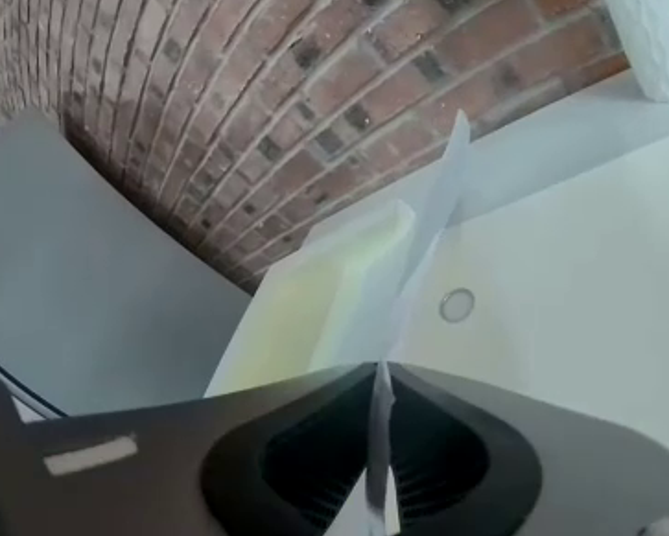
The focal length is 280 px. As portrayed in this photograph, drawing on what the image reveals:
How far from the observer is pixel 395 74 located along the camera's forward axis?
0.288 m

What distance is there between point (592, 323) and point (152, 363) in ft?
2.551

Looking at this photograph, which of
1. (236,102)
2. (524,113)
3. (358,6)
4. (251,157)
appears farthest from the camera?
(251,157)

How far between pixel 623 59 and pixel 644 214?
0.783 feet

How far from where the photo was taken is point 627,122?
14.0 centimetres

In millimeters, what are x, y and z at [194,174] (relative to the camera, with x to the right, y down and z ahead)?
(-315, -199, 579)

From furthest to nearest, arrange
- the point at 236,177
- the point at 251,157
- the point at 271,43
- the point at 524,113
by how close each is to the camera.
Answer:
the point at 236,177
the point at 251,157
the point at 271,43
the point at 524,113

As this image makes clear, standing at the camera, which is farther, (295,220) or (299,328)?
(295,220)

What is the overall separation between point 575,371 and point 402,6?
366 millimetres

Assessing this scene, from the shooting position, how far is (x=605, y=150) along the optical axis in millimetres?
150

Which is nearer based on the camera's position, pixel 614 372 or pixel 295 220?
pixel 614 372

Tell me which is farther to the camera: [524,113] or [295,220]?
[295,220]

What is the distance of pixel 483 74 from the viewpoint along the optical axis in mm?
247

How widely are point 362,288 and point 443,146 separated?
228 mm

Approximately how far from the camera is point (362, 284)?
304 millimetres

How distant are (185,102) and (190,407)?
0.535m

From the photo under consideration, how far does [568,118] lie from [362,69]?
0.825 feet

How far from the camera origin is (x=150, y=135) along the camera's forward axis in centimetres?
52.8

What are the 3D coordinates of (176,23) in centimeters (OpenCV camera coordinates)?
(-26.0, -35.6, 31.1)

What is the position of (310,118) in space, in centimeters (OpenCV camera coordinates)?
(-4.1, -21.9, 38.1)

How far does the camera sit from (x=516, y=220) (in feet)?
0.625

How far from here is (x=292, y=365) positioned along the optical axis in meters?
0.313

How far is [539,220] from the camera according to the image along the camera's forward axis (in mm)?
173
